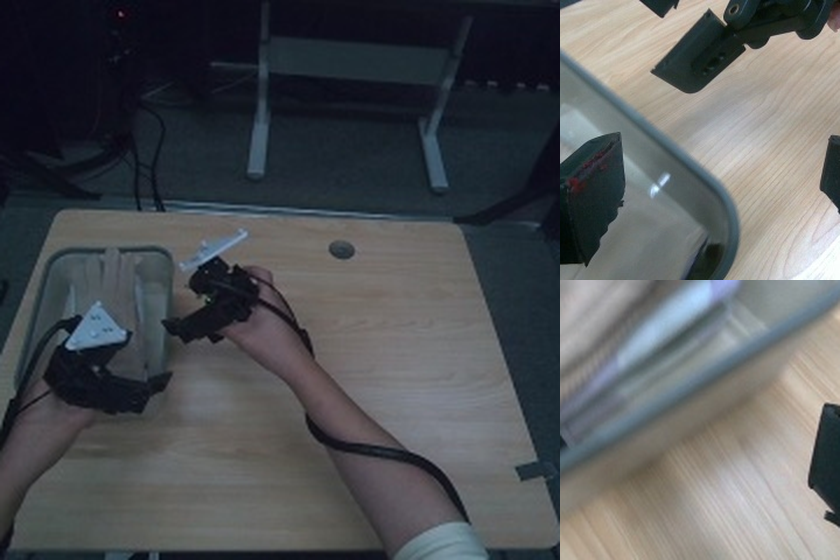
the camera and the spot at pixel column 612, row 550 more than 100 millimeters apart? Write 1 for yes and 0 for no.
1
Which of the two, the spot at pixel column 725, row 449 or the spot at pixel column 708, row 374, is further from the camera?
The spot at pixel column 725, row 449
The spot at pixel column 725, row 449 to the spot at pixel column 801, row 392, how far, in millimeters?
66 millimeters
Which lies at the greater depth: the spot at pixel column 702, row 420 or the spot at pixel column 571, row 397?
The spot at pixel column 702, row 420
